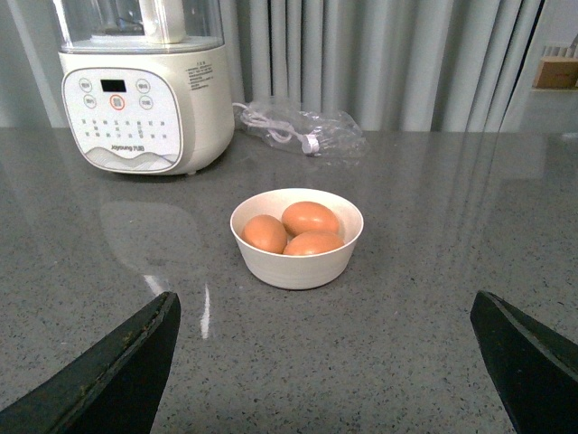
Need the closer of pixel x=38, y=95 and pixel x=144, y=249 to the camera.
pixel x=144, y=249

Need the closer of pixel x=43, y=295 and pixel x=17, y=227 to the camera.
pixel x=43, y=295

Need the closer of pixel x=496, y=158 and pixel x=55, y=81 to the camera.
pixel x=496, y=158

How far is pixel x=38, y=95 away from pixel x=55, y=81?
approx. 0.064m

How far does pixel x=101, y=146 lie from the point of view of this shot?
approx. 0.459m

